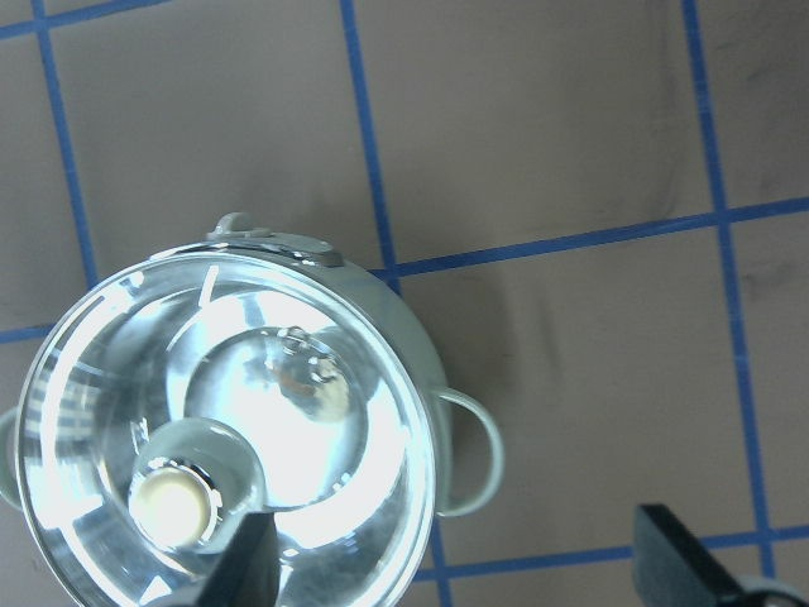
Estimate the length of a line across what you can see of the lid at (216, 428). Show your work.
Physical span ~ 23.5 cm
Edges: (20, 428), (427, 428)
Span in pixels = 427 - 20 = 407 px
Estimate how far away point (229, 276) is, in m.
0.331
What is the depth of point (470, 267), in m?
0.441
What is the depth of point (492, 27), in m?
0.426
